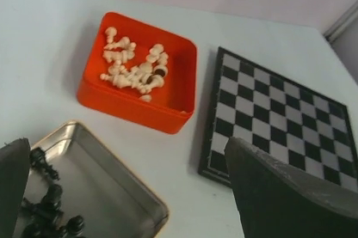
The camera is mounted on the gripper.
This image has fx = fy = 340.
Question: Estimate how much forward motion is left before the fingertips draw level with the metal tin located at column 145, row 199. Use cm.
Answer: 9.4 cm forward.

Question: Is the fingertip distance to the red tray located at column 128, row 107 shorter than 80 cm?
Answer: yep

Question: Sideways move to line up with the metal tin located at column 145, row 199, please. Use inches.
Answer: 0.8 in to the right.

